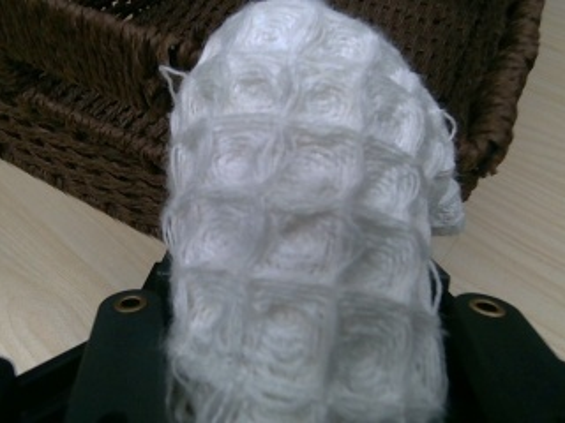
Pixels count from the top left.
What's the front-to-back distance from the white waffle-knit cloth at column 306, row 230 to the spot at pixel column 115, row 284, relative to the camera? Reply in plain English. It's 12.5 centimeters farther away.
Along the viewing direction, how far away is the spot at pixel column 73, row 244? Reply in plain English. Approximately 19.7 centimeters.
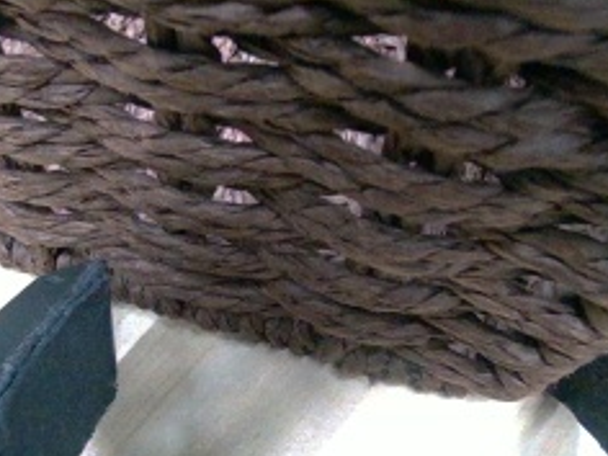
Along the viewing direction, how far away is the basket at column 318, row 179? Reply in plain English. Approximately 7.8 centimeters.
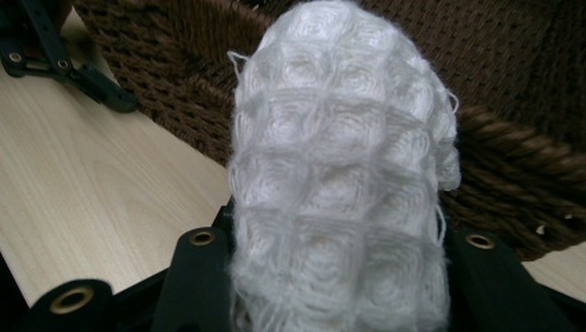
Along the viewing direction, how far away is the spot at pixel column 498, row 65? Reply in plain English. Approximately 27.2 centimeters.
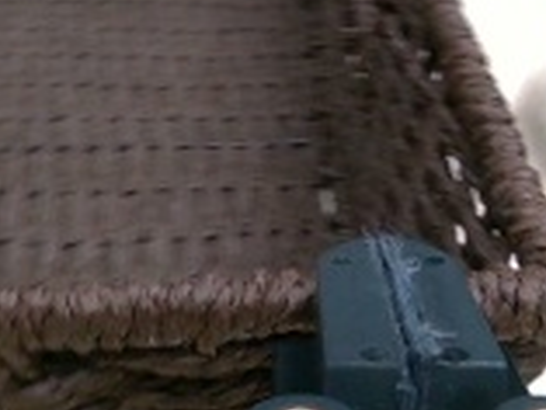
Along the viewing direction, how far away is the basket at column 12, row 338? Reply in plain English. Approximately 10.0 centimeters.
